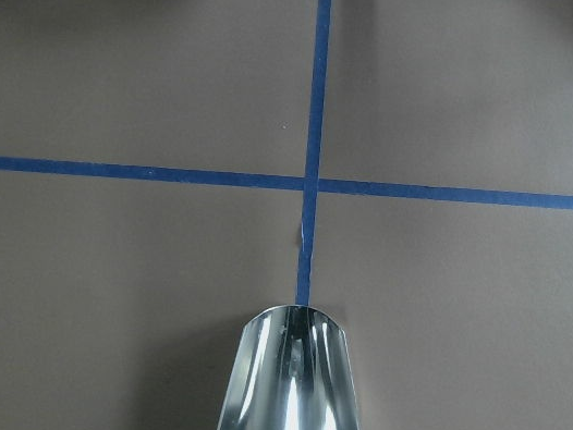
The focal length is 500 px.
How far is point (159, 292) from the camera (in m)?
0.37
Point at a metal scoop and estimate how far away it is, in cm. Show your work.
Pixel: (289, 418)
Edge pixels: (227, 391), (353, 391)
Span in pixels = 353 - 227 = 126 px
Real span: about 8.7 cm
Depth = focal length * real span / span in pixels = 500 * 8.7 / 126 = 34.5 cm
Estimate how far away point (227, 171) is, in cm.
37.4
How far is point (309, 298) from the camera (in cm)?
37.1
